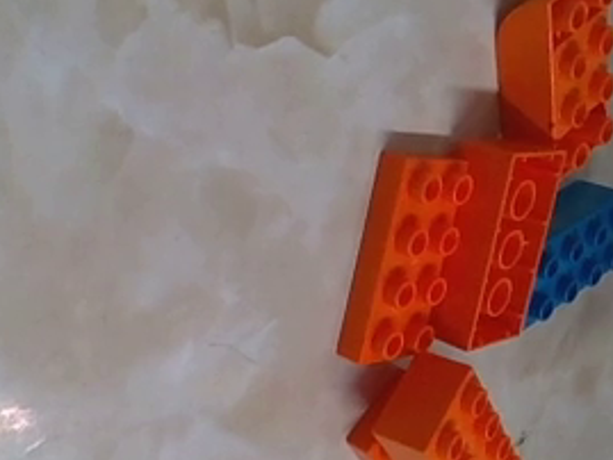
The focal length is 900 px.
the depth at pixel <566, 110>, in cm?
29.5
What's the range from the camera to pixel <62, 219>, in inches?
7.5
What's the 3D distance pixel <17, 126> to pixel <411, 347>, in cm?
15.0
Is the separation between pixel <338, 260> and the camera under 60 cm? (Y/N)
Y
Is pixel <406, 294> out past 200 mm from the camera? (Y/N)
Y
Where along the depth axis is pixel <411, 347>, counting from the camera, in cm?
28.2
